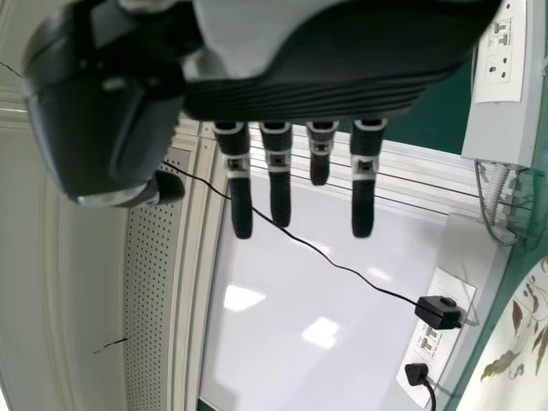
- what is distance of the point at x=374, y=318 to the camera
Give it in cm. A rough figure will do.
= 56
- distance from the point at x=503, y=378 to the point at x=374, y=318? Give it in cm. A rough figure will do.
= 35
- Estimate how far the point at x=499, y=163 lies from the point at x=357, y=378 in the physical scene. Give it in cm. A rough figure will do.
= 47
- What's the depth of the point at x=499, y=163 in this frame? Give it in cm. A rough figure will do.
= 41
